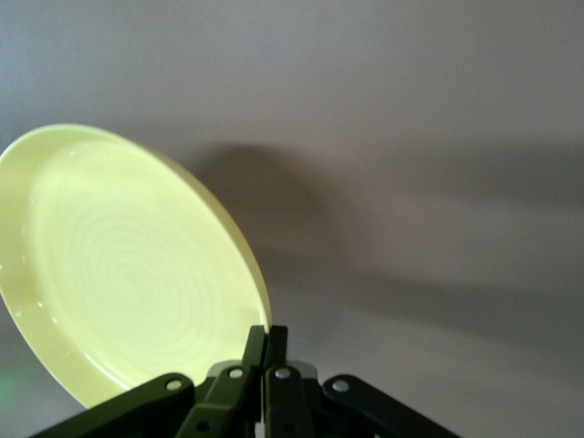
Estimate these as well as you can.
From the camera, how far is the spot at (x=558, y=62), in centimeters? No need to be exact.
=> Approximately 16 centimeters
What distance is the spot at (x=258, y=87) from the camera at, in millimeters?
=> Approximately 215 millimeters
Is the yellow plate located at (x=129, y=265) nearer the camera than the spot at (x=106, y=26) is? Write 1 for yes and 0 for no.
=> 1
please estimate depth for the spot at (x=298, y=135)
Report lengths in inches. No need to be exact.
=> Approximately 9 inches
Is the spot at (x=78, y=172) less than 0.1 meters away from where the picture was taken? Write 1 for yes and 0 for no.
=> 0
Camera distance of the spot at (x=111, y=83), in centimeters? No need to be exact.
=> Approximately 25 centimeters
